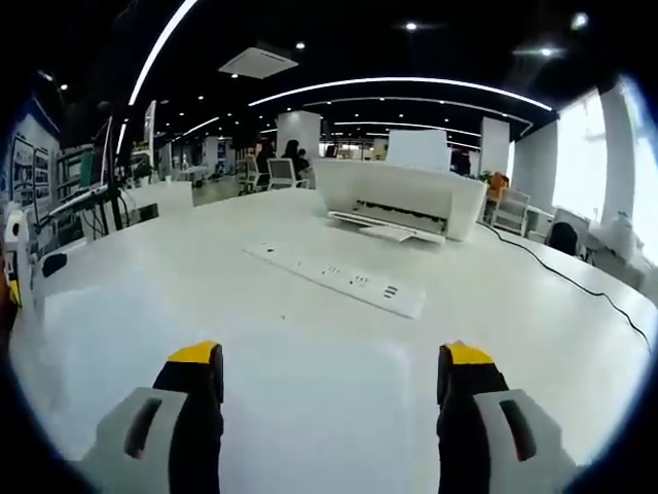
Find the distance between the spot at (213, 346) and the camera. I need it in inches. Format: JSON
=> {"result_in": 3.6}
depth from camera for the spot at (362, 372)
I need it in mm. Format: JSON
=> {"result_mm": 151}
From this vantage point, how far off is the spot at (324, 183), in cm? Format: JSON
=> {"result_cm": 55.9}
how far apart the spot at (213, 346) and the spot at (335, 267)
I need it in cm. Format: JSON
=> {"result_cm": 22.7}
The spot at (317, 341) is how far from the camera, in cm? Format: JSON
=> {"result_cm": 18.0}
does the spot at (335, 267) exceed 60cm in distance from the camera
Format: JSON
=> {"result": false}
